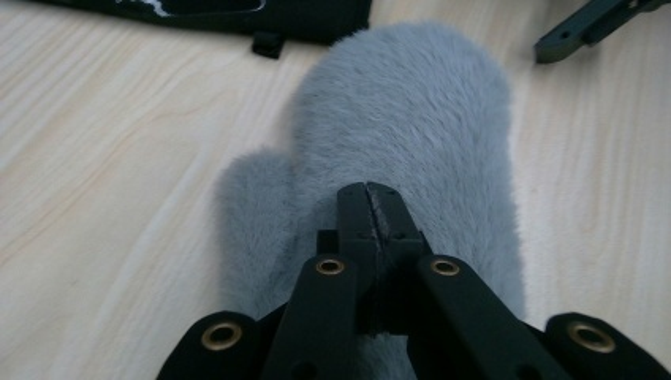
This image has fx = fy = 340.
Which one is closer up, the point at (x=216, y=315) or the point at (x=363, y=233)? The point at (x=216, y=315).
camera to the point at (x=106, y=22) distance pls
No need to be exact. 161 mm.
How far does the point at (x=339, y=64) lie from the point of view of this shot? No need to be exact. 156 mm.
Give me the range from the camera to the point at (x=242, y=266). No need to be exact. 105 mm.
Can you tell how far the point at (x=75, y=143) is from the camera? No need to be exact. 137 mm.
